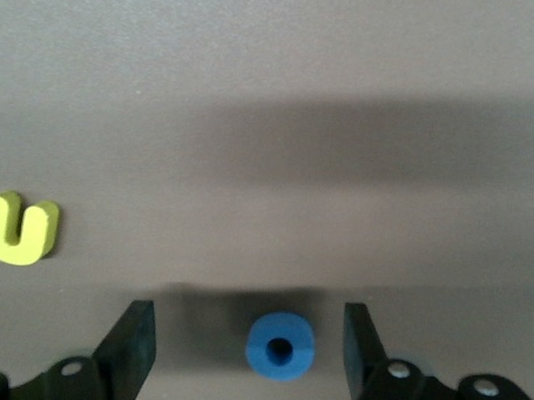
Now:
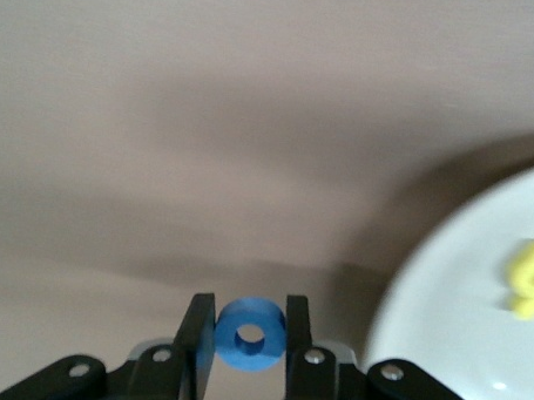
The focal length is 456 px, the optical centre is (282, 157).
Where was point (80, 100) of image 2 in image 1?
[527, 91]
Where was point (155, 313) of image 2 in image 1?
out of view
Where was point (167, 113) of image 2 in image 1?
out of view
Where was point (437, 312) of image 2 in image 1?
out of view
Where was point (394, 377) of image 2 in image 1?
on the gripper
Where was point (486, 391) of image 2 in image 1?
out of view
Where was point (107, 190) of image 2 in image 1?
out of view
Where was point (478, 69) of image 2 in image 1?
out of view
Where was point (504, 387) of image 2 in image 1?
out of view
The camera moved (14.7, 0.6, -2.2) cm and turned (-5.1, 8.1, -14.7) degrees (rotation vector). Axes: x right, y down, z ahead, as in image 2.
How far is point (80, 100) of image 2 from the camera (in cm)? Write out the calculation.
In image 1: (527, 91)
Lens distortion: small
Without the rotation = (527, 91) rotated by (5.1, -8.1, 14.7) degrees = (465, 108)
Disparity in x = 465 - 80 = 385 px
Pixels from centre = 465 - 282 = 183 px
Depth = (focal length × move right - pixels from centre × move ahead) / disparity = (456 × 14.7 - 183 × (-2.2)) / 385 = (6703.2 - (-402.6)) / 385 = 7105.8 / 385 = 18.5 cm
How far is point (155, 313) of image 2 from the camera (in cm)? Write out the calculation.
In image 1: out of view, so can't triangulate
Estimated depth ≈ 21.3 cm
